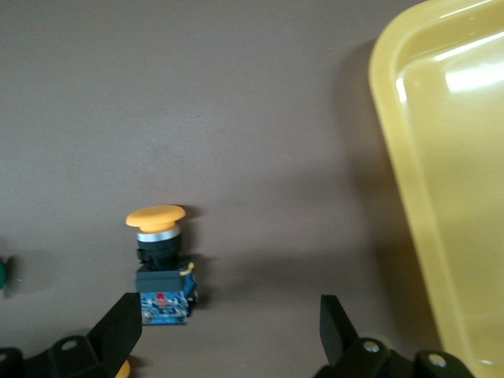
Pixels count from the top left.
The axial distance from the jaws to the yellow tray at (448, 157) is 1.8 inches.
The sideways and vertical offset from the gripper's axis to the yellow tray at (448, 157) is 5.6 inches right and 3.0 inches up.
